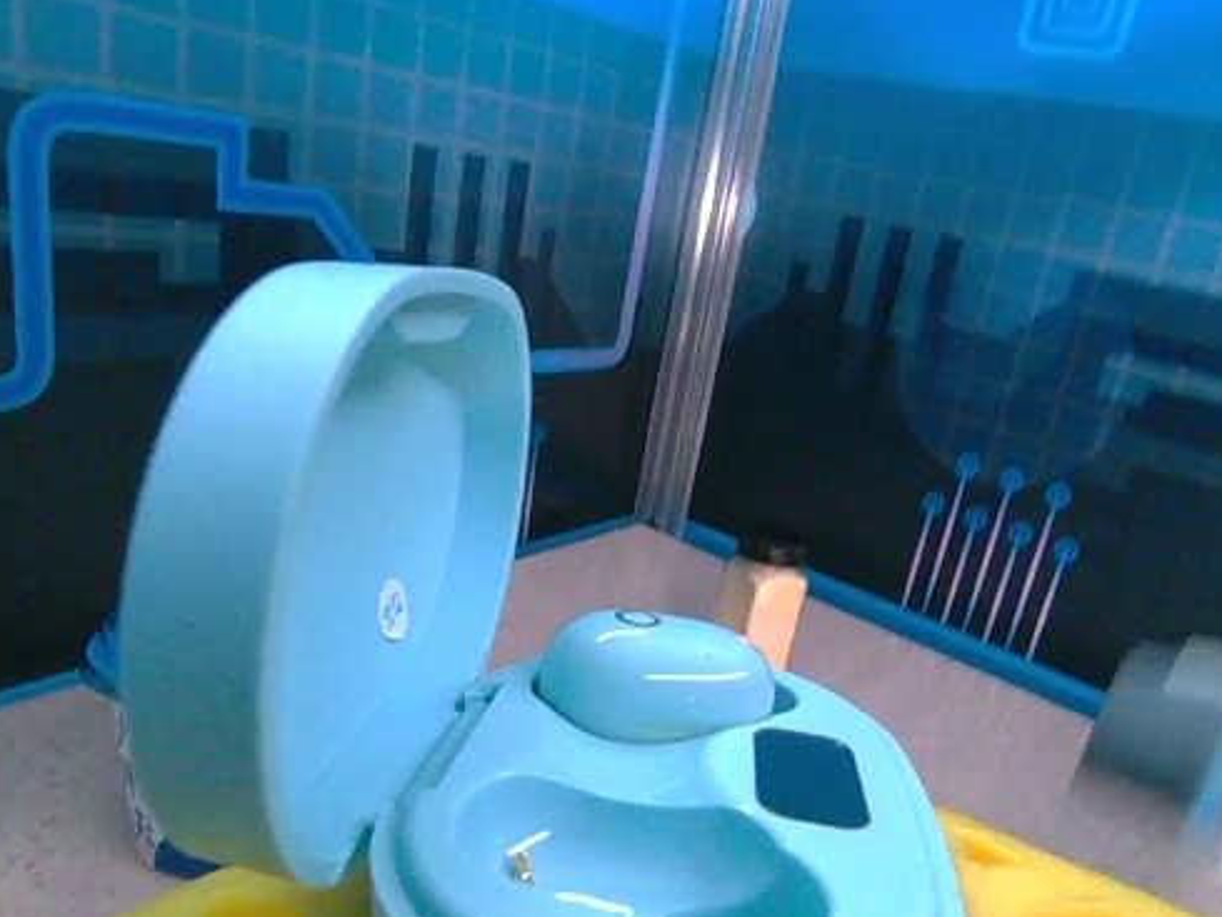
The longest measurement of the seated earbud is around 0.02 m.
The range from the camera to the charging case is 0.07 m.
